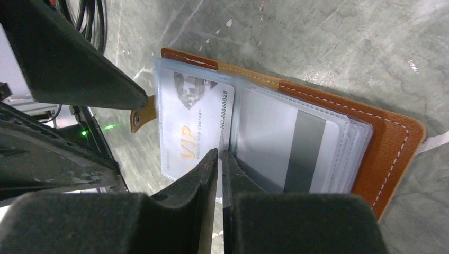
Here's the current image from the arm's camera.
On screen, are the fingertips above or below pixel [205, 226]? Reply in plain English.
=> In the photo, the fingertips are above pixel [205, 226].
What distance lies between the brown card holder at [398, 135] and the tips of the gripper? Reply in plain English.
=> 97 mm in a straight line.
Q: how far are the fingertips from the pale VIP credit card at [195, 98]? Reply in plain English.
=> roughly 39 mm
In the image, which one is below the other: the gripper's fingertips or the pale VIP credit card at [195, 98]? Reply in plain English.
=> In the image, the gripper's fingertips are below the pale VIP credit card at [195, 98].
